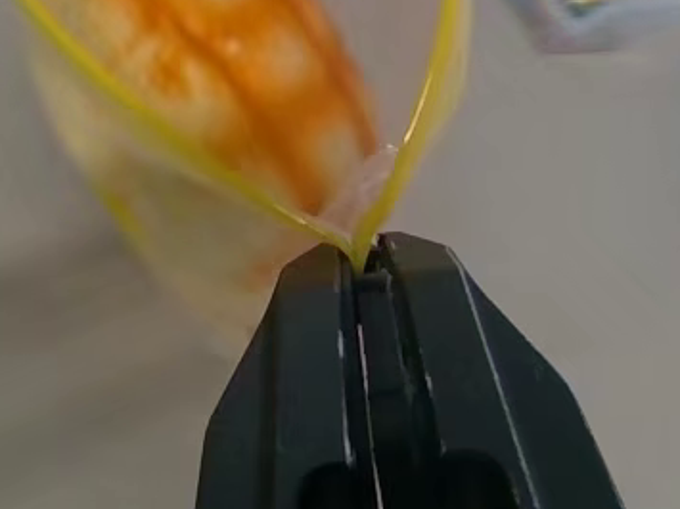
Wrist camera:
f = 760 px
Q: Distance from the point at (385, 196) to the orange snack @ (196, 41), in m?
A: 0.038
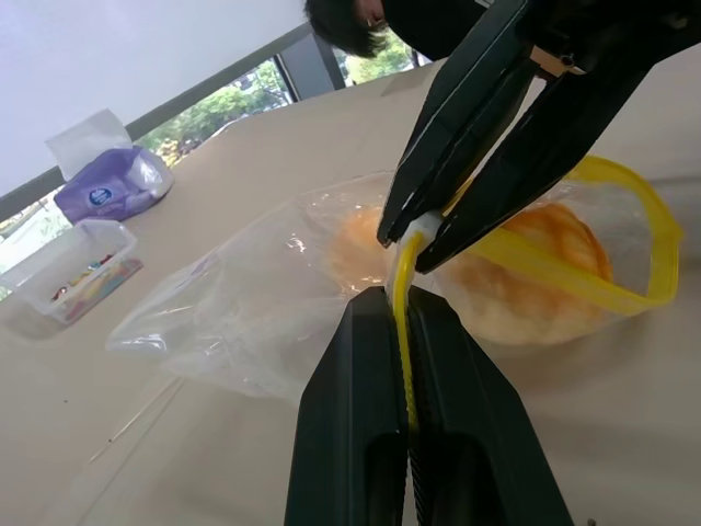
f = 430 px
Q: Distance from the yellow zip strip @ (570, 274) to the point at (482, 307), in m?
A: 0.028
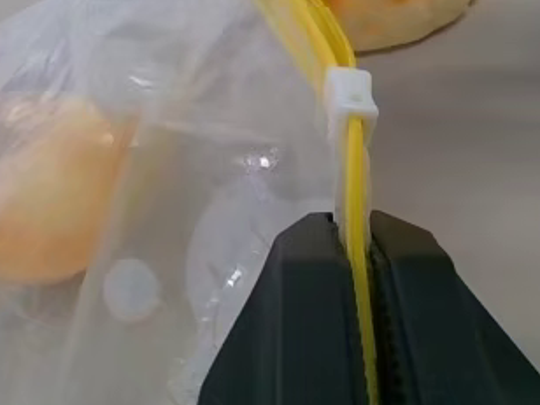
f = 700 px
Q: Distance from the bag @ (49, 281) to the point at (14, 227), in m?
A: 0.018
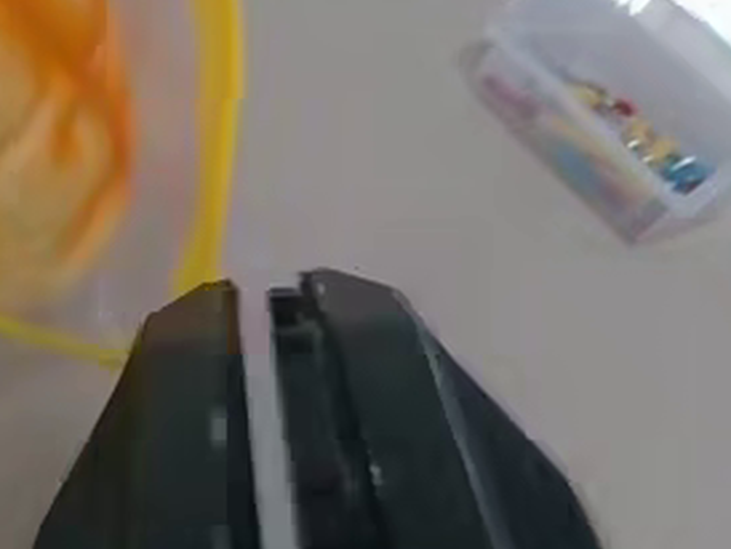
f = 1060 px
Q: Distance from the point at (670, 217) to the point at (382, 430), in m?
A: 0.304
